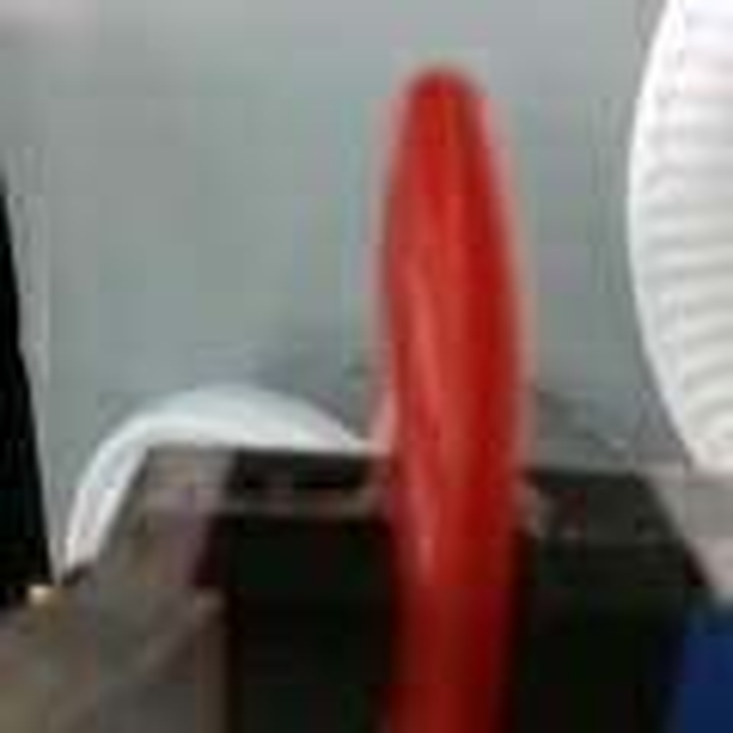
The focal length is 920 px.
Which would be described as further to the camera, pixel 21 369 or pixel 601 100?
pixel 21 369

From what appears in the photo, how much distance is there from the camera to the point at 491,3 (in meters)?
0.28

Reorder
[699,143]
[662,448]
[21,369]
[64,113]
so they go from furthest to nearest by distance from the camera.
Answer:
1. [21,369]
2. [64,113]
3. [662,448]
4. [699,143]

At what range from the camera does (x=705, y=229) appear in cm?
23.5

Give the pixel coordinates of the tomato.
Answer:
(448, 400)

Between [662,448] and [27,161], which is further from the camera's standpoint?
[27,161]

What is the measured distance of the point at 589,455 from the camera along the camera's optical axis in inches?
11.60

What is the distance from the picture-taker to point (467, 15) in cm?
29.1

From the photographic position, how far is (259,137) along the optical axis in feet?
1.24

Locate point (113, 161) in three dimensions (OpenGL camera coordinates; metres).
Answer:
(-0.142, 0.118, -0.469)

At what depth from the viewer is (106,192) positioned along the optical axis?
47.9 cm

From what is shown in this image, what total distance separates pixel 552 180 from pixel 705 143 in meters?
0.06

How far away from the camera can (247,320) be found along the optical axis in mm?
409

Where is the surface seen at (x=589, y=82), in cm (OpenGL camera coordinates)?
(5.5, 9.0, -26.7)

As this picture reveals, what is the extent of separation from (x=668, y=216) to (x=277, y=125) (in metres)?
0.18

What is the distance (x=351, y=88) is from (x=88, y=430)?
0.30 meters

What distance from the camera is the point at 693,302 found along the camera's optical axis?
24.0 cm

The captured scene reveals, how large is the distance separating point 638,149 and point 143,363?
319 mm
